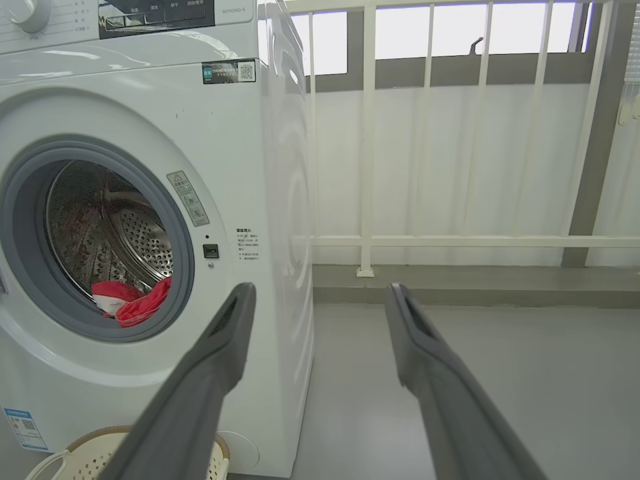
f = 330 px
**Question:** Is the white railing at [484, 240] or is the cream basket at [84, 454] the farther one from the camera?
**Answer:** the white railing

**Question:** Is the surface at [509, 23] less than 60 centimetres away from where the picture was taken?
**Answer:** no

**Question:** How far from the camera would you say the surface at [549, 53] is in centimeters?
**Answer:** 111.9 centimetres

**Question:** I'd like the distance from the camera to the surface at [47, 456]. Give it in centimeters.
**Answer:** 63.8 centimetres

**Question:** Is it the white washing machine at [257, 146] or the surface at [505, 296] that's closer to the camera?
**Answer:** the white washing machine at [257, 146]

